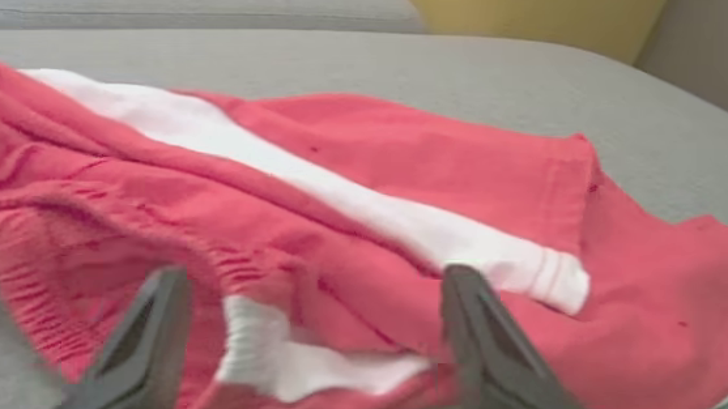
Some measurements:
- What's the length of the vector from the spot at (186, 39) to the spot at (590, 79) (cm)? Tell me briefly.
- Straight line: 32.2 centimetres.
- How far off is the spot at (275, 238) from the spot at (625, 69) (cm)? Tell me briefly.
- 54.5 centimetres
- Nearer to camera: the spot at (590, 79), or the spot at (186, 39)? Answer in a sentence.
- That would be the spot at (186, 39).
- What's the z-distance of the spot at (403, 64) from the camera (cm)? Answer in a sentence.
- It's about 44.3 centimetres away.
